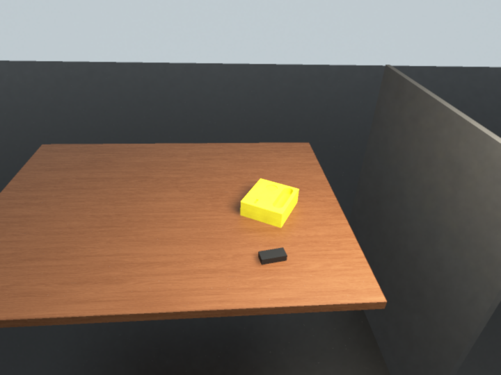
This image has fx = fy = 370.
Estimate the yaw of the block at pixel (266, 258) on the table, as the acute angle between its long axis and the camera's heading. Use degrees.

73

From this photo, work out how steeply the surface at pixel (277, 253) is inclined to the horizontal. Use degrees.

1

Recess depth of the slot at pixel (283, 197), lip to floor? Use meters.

0.024

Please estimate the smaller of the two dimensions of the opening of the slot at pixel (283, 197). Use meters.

0.034

